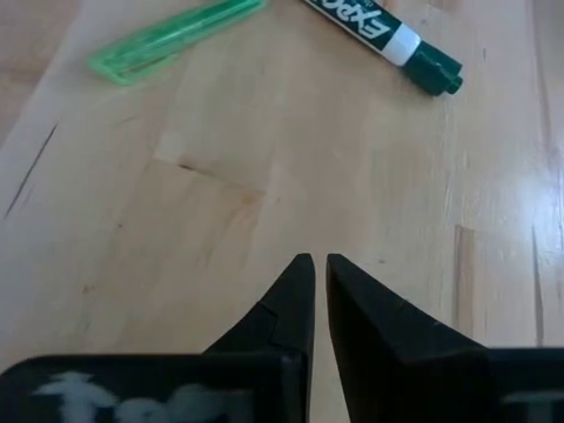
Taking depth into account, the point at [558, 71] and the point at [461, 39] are seven centimetres apart.
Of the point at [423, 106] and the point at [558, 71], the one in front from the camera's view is the point at [423, 106].
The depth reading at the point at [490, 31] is twenty-two centimetres.
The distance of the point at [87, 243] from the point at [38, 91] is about six centimetres.
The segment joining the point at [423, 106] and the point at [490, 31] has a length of eight centimetres.
